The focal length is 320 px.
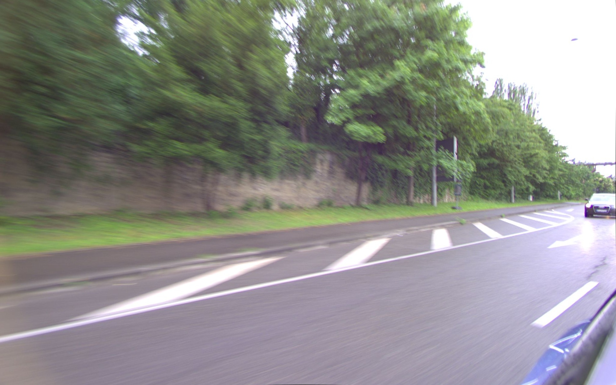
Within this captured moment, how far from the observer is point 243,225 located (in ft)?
36.7

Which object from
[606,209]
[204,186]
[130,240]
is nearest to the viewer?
[130,240]

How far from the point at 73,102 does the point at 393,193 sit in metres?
21.5

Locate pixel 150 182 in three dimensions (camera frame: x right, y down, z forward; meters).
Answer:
(-6.08, -0.23, 12.63)

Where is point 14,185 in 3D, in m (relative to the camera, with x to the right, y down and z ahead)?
(-9.01, -0.11, 9.91)

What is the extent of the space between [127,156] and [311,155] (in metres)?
9.65

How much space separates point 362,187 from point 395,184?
6509 mm

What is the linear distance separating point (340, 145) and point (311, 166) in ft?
14.4

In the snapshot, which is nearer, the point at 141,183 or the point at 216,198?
the point at 141,183

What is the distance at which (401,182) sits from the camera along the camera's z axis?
25775mm

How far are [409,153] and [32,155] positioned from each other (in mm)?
21296

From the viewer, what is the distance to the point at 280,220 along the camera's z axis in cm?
1270

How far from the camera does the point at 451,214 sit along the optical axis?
1902cm

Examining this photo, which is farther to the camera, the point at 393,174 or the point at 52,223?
the point at 393,174

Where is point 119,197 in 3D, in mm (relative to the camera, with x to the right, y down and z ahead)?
(-6883, 302, 11870)

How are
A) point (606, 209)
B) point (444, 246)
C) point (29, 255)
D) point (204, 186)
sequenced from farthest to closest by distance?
point (606, 209) > point (204, 186) > point (444, 246) > point (29, 255)

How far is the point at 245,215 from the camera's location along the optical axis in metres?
13.8

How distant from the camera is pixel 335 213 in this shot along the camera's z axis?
51.3ft

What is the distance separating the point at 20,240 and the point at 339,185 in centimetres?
1600

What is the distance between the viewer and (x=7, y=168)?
32.2 feet

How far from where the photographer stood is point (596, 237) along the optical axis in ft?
35.7

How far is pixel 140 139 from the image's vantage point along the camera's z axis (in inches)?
410
